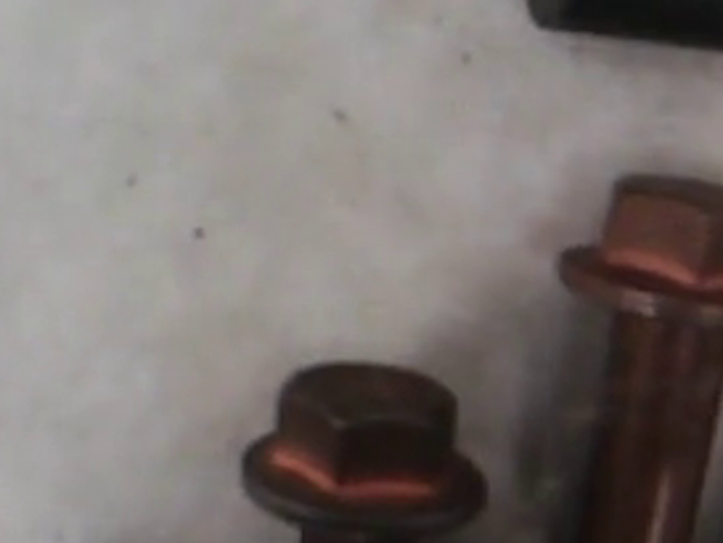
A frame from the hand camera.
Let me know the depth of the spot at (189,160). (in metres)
The camera is 0.111 meters from the spot at (189,160).
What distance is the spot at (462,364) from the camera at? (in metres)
It's roughly 0.118 meters from the lens.
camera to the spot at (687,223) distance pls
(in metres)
0.103 meters from the camera.
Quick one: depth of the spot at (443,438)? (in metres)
Somewhere near 0.105 meters.
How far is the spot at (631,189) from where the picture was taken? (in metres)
0.106 meters or so.
